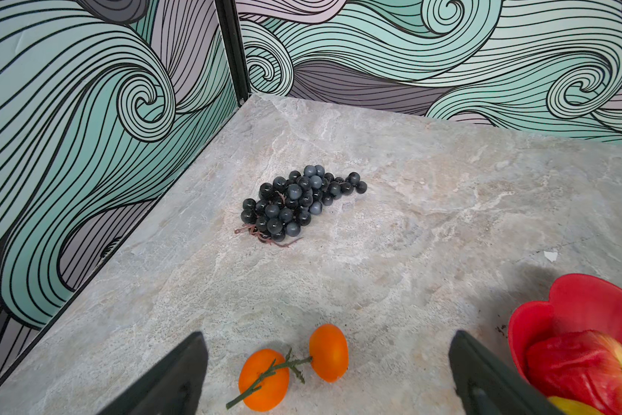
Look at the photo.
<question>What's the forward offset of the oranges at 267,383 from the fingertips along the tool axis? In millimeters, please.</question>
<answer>About 62 millimeters.</answer>
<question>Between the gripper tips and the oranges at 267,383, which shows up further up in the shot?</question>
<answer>The gripper tips are further up in the shot.</answer>
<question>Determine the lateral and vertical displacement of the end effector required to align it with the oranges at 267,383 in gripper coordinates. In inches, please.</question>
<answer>Go 1.9 inches to the left and 5.4 inches down.</answer>
